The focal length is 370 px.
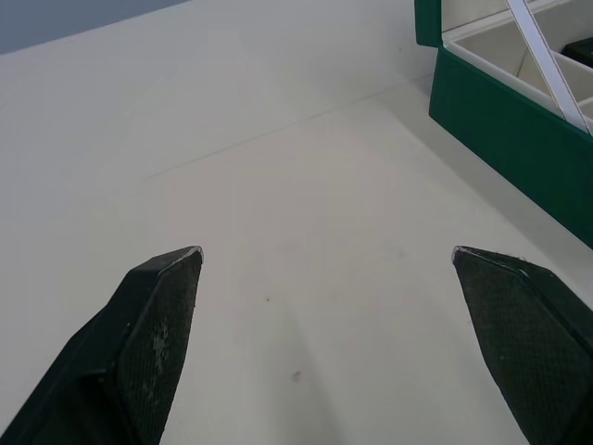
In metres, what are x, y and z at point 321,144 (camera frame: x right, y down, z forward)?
(0.021, -0.064, 0.303)

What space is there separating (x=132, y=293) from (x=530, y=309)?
7.5 centimetres

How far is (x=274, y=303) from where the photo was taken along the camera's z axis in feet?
0.694

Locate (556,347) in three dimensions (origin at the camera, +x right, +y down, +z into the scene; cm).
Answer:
(4.5, 2.2, 6.2)

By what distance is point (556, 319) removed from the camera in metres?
0.062

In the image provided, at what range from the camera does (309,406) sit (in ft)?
0.571

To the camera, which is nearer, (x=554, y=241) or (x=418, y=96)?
(x=554, y=241)

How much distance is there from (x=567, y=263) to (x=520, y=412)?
16.6 centimetres

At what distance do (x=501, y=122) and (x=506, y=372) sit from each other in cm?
20.0

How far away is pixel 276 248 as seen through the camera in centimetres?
23.8

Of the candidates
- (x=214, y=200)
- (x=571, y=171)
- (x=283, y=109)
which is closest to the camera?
(x=571, y=171)

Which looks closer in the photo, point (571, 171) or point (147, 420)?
point (147, 420)

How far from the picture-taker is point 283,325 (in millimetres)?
202

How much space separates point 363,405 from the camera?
169mm

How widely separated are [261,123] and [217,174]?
0.072 meters

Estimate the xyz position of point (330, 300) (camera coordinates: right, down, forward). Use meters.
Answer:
(0.019, 0.044, 0.207)

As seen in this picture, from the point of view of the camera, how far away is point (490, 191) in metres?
0.241

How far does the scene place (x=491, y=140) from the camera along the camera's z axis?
0.801 feet

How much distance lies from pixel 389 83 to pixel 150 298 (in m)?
0.331

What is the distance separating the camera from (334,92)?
0.350m

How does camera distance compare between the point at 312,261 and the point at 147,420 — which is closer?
the point at 147,420

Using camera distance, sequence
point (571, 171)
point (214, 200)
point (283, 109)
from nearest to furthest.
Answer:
point (571, 171) → point (214, 200) → point (283, 109)

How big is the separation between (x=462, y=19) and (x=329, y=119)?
0.126 meters
